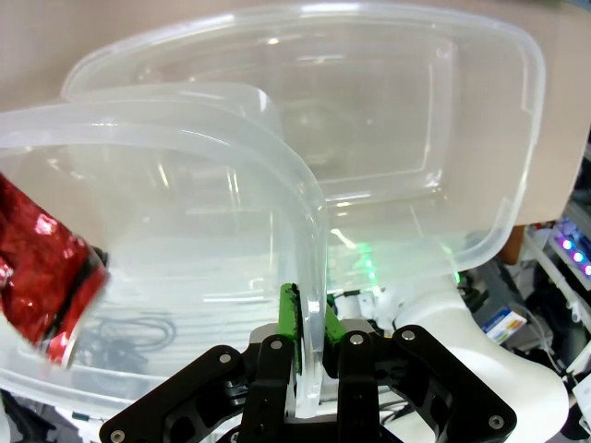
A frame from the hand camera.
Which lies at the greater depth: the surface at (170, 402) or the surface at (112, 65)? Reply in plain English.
The surface at (112, 65) lies farther out.
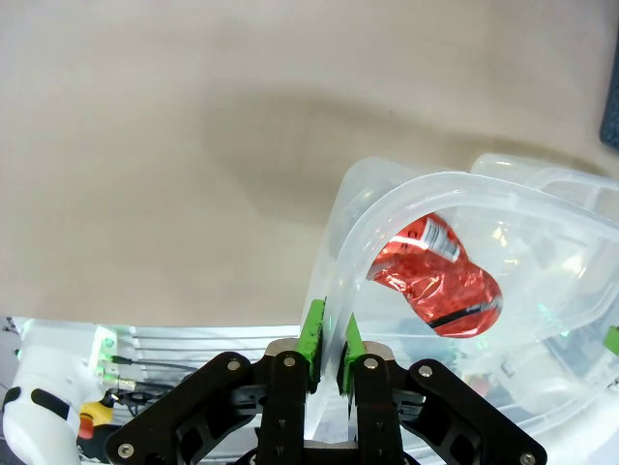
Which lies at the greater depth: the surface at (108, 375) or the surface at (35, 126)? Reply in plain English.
The surface at (108, 375) lies farther out.
